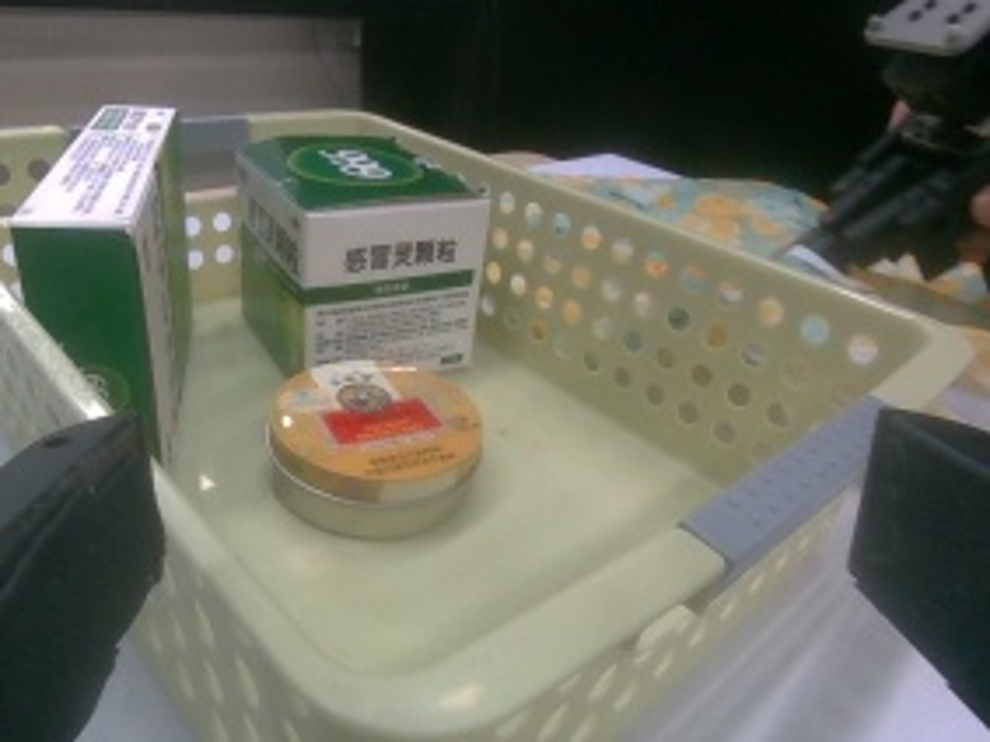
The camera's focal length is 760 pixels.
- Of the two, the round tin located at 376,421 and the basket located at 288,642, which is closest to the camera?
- Looks like the basket.
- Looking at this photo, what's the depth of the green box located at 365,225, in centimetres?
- Somewhere near 27.1 cm.
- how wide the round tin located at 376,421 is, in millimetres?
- Maybe 65 mm.
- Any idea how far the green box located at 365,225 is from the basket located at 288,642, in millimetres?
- ~197 mm
